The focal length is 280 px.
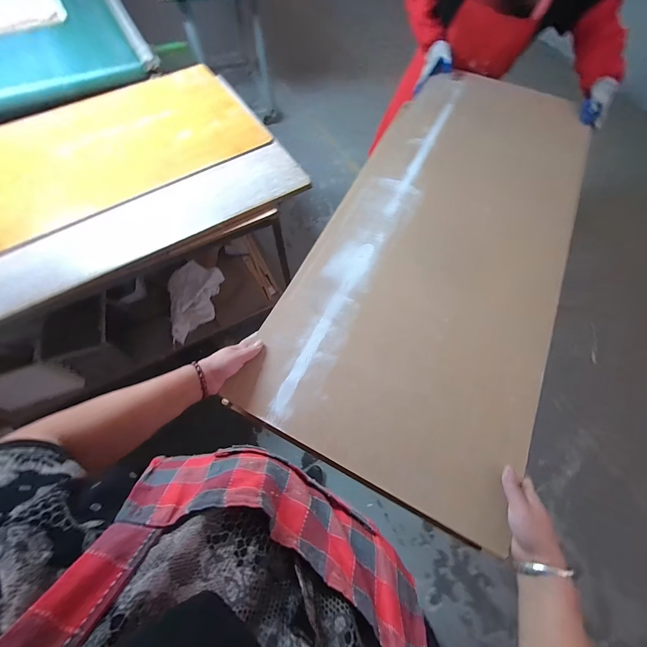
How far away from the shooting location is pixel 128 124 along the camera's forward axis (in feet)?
3.46

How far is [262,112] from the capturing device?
219.2 centimetres

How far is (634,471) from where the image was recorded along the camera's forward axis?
1192 millimetres

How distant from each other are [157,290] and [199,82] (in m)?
0.87

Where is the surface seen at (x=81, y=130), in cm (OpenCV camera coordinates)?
(-85.8, -68.5, 99.4)

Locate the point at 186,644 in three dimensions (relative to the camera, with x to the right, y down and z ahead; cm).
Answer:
(-6.8, 15.9, 13.9)

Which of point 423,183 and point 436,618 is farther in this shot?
point 436,618

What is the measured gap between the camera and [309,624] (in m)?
0.17

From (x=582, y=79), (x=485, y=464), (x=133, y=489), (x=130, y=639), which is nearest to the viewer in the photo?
(x=130, y=639)

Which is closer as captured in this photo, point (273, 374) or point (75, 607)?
point (75, 607)

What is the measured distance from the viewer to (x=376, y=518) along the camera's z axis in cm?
113.5

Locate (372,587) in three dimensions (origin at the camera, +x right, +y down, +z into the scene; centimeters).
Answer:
(3.8, 20.5, 21.8)

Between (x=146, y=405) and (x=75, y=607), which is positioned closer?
(x=75, y=607)

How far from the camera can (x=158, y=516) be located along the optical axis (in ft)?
0.61

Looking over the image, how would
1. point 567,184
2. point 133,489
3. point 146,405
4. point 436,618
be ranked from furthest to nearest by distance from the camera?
point 436,618 > point 567,184 > point 146,405 > point 133,489

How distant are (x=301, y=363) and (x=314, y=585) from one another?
1.076ft

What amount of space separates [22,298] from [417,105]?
4.273 feet

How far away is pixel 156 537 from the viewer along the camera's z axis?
0.17 meters

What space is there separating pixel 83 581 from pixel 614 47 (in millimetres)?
1478

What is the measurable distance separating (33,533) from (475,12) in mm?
1352

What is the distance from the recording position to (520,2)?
0.78 meters

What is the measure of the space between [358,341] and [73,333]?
3.620 feet

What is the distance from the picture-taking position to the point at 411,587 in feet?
0.79
